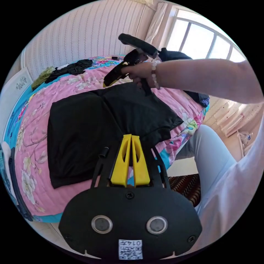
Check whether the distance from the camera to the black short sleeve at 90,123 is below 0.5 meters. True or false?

true

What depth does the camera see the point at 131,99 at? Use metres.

0.295 meters

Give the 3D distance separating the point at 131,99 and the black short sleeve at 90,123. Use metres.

0.184 meters

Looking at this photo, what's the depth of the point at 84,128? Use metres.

0.197 meters

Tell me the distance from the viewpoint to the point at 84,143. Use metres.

0.178 meters

